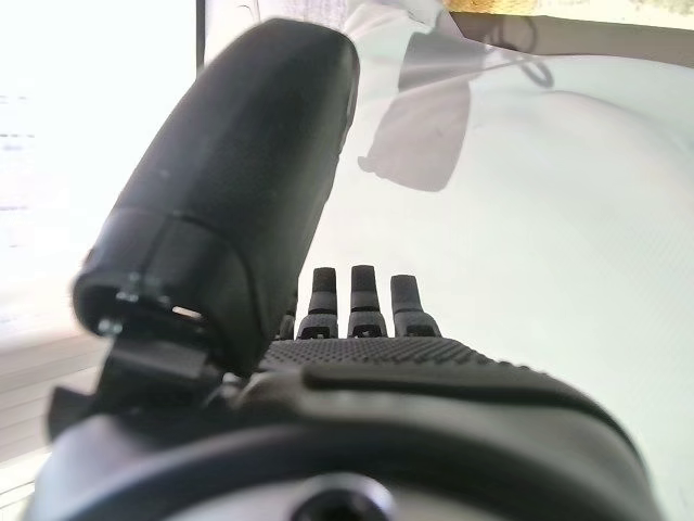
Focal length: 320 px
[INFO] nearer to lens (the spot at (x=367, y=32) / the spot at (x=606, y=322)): The spot at (x=606, y=322)
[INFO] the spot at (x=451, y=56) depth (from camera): 0.449 m
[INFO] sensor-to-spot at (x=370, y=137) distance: 0.473 m
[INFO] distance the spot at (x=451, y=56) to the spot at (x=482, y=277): 0.318 m
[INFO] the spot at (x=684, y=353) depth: 0.220 m
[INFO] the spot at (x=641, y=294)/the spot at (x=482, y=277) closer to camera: The spot at (x=641, y=294)
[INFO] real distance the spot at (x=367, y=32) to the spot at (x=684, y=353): 0.564 m
